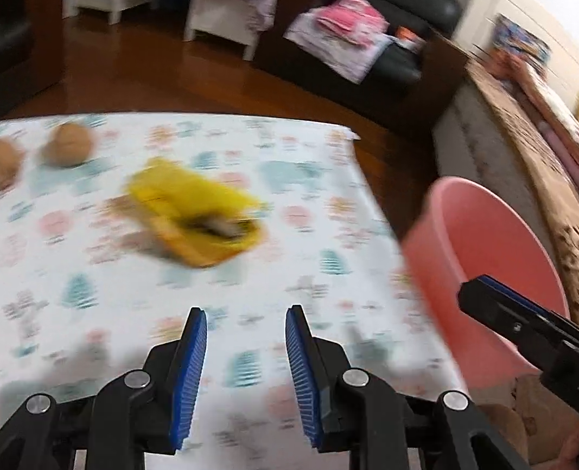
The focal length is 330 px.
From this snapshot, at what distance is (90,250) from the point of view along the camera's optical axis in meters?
0.18

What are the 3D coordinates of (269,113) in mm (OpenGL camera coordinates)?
(-73, 489, -1287)

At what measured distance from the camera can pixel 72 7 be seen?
55.00 inches

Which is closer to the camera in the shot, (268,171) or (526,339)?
(526,339)

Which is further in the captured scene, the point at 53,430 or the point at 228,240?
the point at 228,240

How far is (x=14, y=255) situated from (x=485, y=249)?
0.48 metres

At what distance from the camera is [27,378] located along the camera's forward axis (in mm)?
123

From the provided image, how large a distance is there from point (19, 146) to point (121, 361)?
19.5 centimetres

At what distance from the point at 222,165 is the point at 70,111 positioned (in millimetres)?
1044

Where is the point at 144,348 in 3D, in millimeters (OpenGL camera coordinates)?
(-78, -63, -163)

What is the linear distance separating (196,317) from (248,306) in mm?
92

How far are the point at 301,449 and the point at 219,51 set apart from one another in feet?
5.88

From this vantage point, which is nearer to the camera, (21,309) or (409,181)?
(21,309)

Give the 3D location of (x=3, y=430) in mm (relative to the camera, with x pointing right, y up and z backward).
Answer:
(-64, -47, -45)

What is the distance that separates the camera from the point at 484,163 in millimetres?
924

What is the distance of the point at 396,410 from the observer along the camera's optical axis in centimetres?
6.8

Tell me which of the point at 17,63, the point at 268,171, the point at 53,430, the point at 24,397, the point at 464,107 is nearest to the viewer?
the point at 53,430

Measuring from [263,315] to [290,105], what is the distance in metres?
1.32

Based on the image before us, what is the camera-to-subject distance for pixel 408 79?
131.3 cm

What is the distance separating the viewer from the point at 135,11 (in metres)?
1.67

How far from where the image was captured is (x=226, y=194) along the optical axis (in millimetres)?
193

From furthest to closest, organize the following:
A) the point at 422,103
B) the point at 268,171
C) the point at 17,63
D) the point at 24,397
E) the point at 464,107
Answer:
the point at 422,103 → the point at 464,107 → the point at 17,63 → the point at 268,171 → the point at 24,397

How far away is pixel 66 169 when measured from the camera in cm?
20.9
